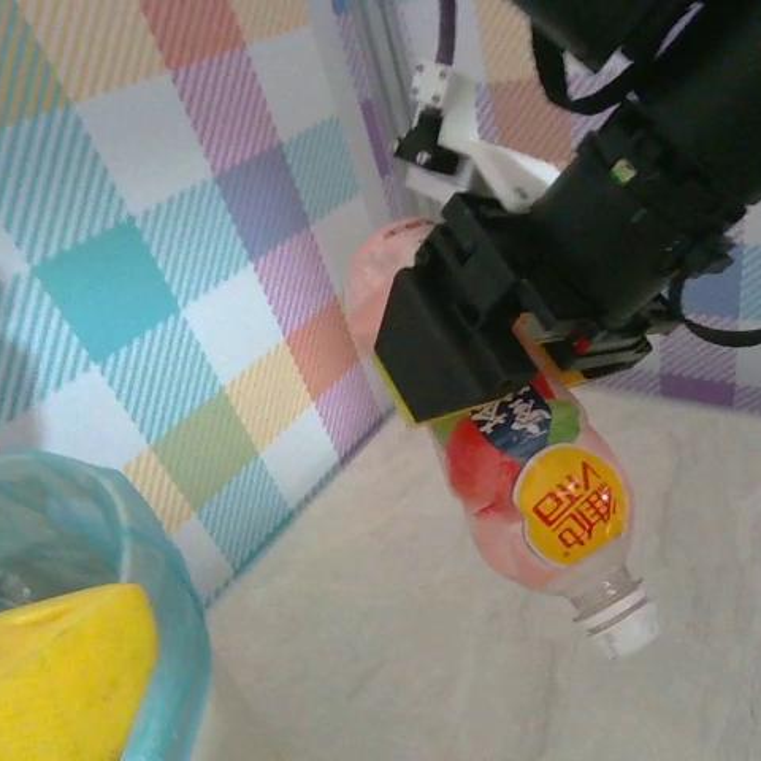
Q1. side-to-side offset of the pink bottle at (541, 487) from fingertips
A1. 30 millimeters right

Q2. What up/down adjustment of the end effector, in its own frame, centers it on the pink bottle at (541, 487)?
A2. 64 millimeters down

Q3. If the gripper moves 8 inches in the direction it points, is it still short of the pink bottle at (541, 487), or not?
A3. No

